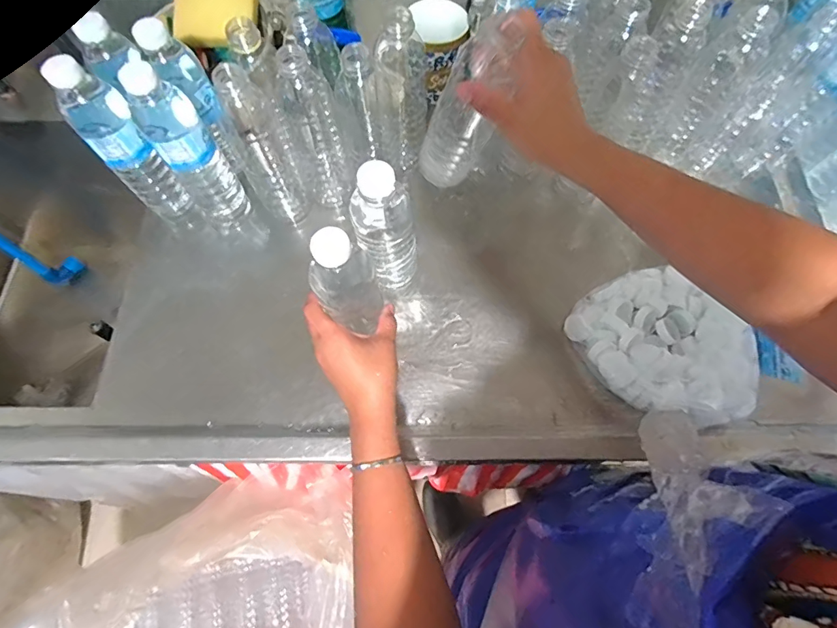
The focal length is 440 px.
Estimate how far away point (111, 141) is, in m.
0.474
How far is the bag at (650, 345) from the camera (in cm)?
49.8
